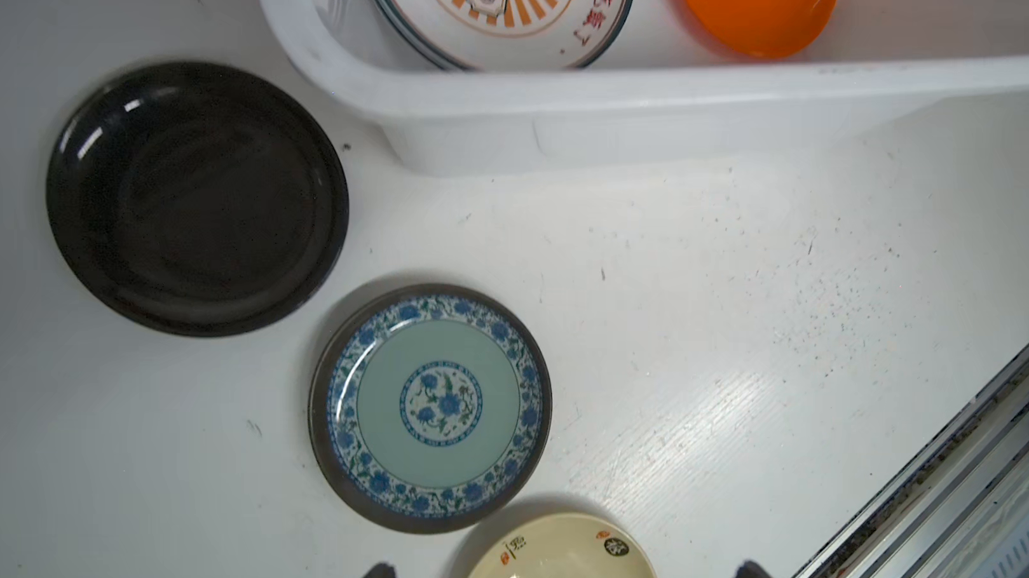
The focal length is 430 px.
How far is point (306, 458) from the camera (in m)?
0.27
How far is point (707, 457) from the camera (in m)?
0.34
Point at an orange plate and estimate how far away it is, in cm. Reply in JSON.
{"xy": [763, 8], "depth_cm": 34.9}
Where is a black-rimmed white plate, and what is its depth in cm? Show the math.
Location: (428, 405)
Opposite edges: (309, 408), (550, 408)
Apparent span = 550 - 309 = 241 px
True span ≈ 15.0 cm
Depth = focal length × true span / apparent span = 430 × 15.0 / 241 = 26.8 cm
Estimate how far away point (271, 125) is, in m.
0.26
